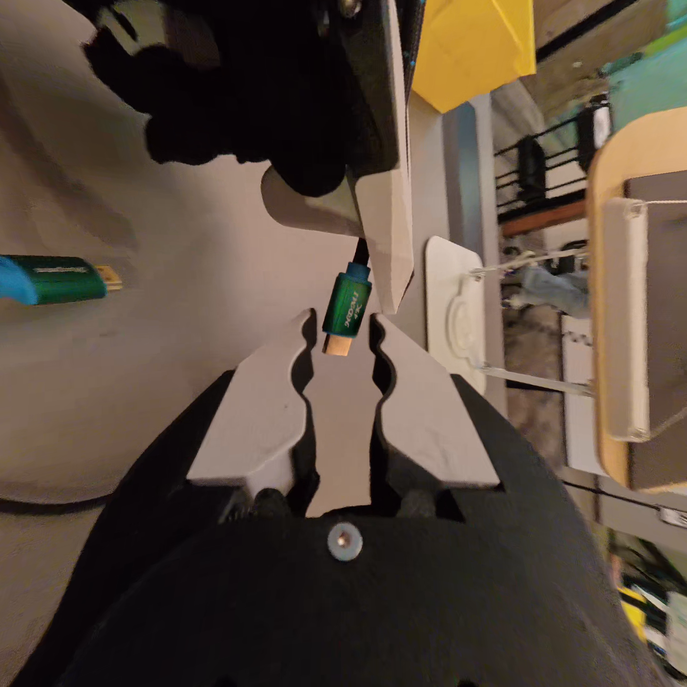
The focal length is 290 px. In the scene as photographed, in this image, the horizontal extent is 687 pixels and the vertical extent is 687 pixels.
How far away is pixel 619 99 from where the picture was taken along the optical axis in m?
3.149

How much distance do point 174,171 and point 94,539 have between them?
0.186 metres

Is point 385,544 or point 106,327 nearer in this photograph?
point 385,544

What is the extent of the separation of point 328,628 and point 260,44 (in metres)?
0.130

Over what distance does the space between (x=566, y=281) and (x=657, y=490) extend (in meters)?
2.122

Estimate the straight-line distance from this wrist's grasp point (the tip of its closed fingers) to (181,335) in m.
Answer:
0.098

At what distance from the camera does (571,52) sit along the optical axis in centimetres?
249.9

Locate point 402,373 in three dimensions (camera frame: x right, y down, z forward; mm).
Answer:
(19, 10, 94)

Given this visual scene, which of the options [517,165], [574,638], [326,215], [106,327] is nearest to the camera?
[574,638]

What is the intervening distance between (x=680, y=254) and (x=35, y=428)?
1.498ft

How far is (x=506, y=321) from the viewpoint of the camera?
251.1 cm

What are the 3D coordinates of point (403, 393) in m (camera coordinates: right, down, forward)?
(0.018, 0.015, 0.086)

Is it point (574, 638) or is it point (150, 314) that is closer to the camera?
point (574, 638)

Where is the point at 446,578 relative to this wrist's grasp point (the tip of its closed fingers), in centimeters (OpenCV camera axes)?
(1.6, 5.2, -10.7)

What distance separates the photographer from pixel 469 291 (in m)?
0.419

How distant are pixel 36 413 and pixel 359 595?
163mm

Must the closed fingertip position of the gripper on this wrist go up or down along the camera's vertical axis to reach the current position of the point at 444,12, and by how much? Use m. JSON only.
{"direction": "up", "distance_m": 0.261}

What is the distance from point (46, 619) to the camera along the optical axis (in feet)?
0.424

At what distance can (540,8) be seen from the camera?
2.152m

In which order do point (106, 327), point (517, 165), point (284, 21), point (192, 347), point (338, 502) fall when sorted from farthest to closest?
1. point (517, 165)
2. point (338, 502)
3. point (192, 347)
4. point (106, 327)
5. point (284, 21)

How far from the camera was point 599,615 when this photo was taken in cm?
4.5

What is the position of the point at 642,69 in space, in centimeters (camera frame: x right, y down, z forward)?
(317.6, -291.3, 306.5)

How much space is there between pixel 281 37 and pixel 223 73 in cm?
2.6

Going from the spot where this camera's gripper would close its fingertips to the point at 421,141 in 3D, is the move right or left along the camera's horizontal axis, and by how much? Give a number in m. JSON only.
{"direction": "right", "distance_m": 0.093}

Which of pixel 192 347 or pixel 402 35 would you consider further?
pixel 192 347

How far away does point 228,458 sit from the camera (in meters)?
0.067

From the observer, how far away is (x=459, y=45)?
0.895 ft
